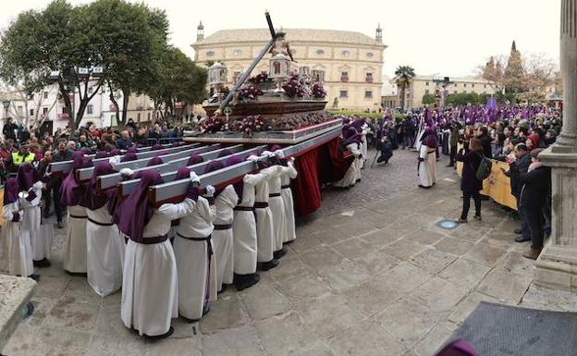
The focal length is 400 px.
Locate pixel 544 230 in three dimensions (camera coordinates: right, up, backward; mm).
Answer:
(4024, -830, -6363)

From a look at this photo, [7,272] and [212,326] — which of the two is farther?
[7,272]

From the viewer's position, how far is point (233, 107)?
9.23 metres

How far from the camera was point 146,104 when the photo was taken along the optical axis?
62500 mm

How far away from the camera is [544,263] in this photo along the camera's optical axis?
4.98 m

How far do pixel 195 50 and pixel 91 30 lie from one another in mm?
63410

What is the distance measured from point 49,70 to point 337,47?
65048mm

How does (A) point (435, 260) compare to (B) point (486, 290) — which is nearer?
(B) point (486, 290)

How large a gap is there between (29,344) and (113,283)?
1.27m

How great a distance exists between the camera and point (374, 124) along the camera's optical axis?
68.5 ft

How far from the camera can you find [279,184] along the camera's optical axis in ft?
21.4

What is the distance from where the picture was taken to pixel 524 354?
3621 millimetres

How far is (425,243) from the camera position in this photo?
6.94m

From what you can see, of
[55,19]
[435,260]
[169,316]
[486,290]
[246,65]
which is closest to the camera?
[169,316]

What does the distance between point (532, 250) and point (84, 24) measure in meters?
20.2

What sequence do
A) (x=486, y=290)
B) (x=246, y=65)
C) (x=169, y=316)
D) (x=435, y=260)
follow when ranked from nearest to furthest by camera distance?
(x=169, y=316) < (x=486, y=290) < (x=435, y=260) < (x=246, y=65)

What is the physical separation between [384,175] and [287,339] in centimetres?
1000

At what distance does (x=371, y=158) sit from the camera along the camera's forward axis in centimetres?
1767

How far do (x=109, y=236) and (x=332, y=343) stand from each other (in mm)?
3178

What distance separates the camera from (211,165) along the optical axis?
540 centimetres

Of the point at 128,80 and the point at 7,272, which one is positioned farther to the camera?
the point at 128,80

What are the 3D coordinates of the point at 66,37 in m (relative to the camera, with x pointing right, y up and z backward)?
(-10.38, 6.56, -18.88)

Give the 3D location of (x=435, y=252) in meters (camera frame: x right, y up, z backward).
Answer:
(2.37, -1.20, -6.50)
